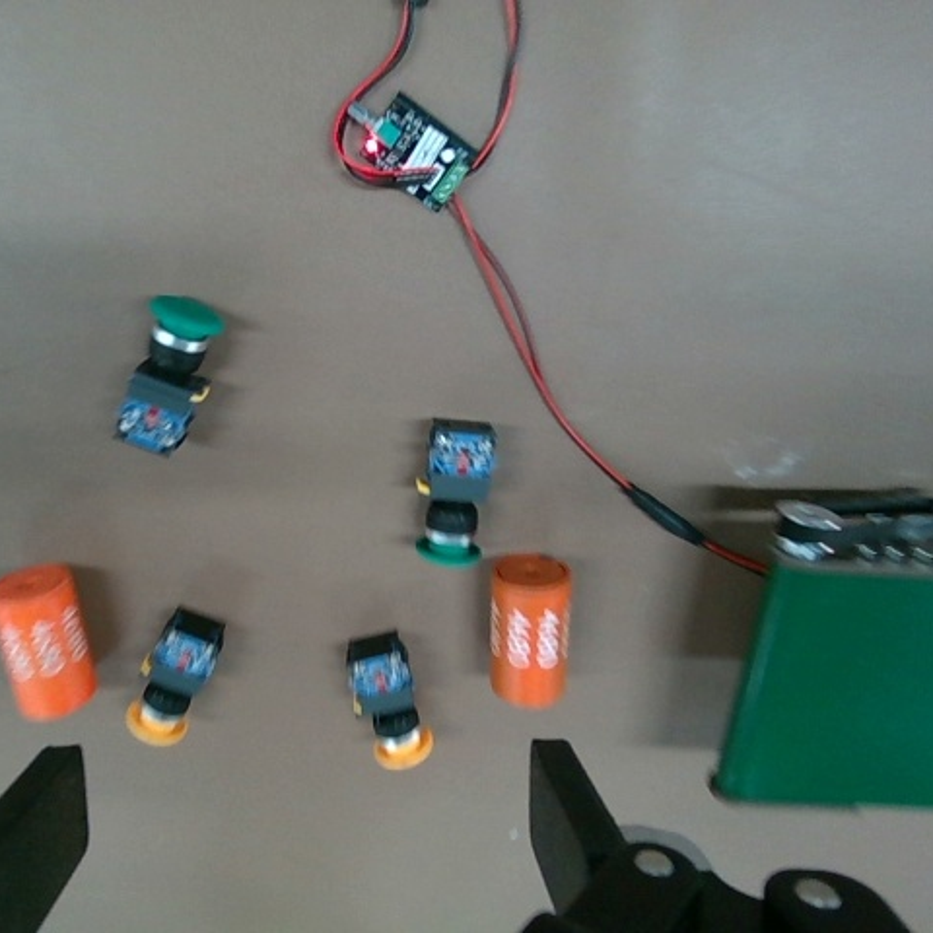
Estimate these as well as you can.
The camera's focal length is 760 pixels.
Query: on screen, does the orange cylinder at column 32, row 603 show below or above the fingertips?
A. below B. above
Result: B.
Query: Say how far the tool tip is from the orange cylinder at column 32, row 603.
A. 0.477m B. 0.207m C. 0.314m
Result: C.
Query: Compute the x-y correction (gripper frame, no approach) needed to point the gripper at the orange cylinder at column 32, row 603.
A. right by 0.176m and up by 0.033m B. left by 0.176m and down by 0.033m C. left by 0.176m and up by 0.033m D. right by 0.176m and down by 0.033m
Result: B.
